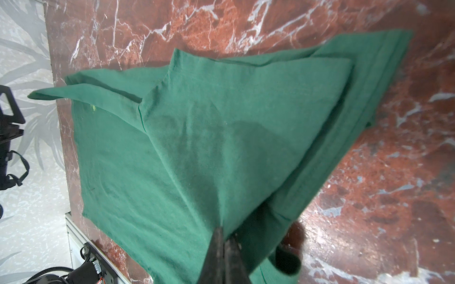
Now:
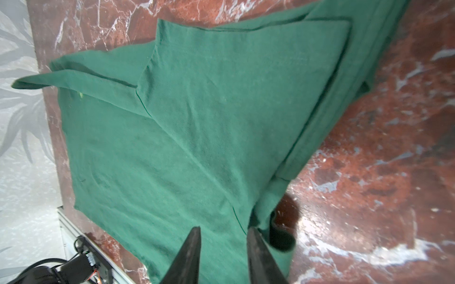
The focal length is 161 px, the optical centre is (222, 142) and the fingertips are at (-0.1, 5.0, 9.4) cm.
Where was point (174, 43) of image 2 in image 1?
[185, 70]
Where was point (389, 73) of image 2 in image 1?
[390, 110]
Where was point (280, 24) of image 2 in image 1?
[287, 60]
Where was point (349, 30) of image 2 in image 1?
[352, 67]
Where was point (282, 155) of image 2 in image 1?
[278, 182]
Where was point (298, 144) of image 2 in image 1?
[302, 174]
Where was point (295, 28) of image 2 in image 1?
[300, 63]
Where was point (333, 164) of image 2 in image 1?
[337, 190]
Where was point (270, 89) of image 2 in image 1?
[273, 116]
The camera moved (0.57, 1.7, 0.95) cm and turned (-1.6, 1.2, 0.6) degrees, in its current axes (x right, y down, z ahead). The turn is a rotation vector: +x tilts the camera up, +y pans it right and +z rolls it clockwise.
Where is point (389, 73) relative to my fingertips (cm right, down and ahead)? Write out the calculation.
In image 1: (390, 110)
Lens distortion: small
Corrected for the turn = (390, 110) rotated by (1.6, -1.2, -0.6) degrees = (384, 104)
Disparity in y = 104 - 73 = 31 px
Pixels from centre = 104 - 142 = -38 px
Depth = (focal length × move down - pixels from centre × move ahead) / disparity = (161 × 1.7 - (-38) × 0.95) / 31 = (273.7 - (-36.1)) / 31 = 309.8 / 31 = 10.0 cm
Right of the camera ≈ 10.5 cm
Down from the camera ≈ -4.0 cm
From the fingertips = (right, down, depth) - fingertips = (10.5, -4.0, 10.0) - (-0.1, 5.0, 9.4) = (10.6, -9.0, 0.6) cm
Between the fingers? no
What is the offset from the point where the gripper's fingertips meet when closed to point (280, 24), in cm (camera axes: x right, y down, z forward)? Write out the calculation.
In image 1: (287, 60)
Lens distortion: small
Corrected for the turn = (287, 60) rotated by (1.6, -1.2, -0.6) degrees = (283, 54)
Disparity in y = 54 - 24 = 30 px
Pixels from centre = 54 - 142 = -88 px
Depth = (focal length × move down - pixels from centre × move ahead) / disparity = (161 × 1.7 - (-88) × 0.95) / 30 = (273.7 - (-83.6)) / 30 = 357.3 / 30 = 11.9 cm
Right of the camera ≈ 4.4 cm
Down from the camera ≈ -8.2 cm
From the fingertips = (right, down, depth) - fingertips = (4.4, -8.2, 11.9) - (-0.1, 5.0, 9.4) = (4.5, -13.2, 2.5) cm
Between the fingers? no
